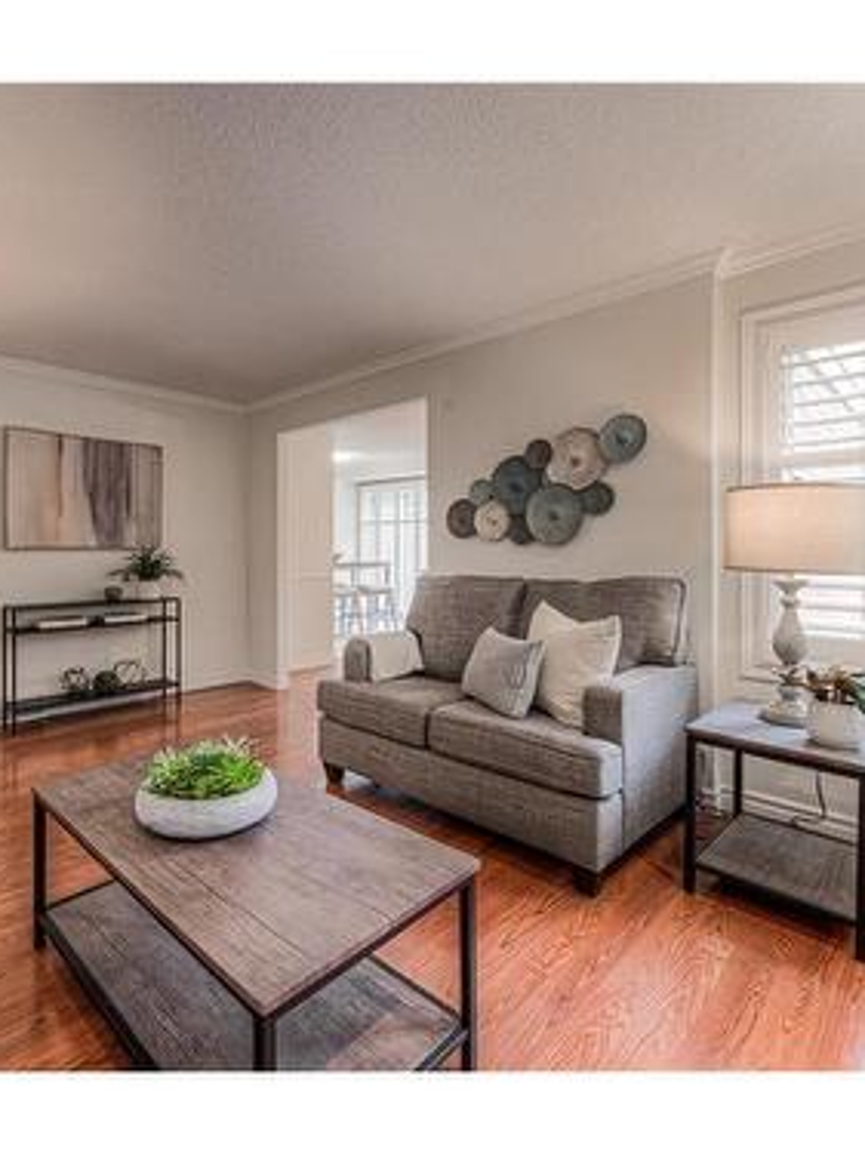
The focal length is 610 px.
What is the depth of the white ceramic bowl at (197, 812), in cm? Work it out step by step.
Edges: (134, 817), (277, 800)
Real size ≈ 32.4 cm
Apparent size = √((277 - 134)² + (817 - 800)²) = 144 px
Distance from the camera = focal length · real size / apparent size = 610 · 32.4 / 144 = 137.2 cm
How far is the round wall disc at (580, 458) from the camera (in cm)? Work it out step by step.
Edges: (576, 426), (576, 489)
Real size ≈ 30.7 cm
Apparent size = 489 - 426 = 63 px
Distance from the camera = focal length · real size / apparent size = 610 · 30.7 / 63 = 297.3 cm
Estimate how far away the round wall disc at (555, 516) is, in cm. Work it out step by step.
Edges: (555, 484), (555, 547)
Real size ≈ 31.6 cm
Apparent size = 547 - 484 = 63 px
Distance from the camera = focal length · real size / apparent size = 610 · 31.6 / 63 = 306.0 cm
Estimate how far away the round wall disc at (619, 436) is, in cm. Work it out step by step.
Edges: (622, 412), (622, 464)
Real size ≈ 24.0 cm
Apparent size = 464 - 412 = 52 px
Distance from the camera = focal length · real size / apparent size = 610 · 24.0 / 52 = 281.5 cm
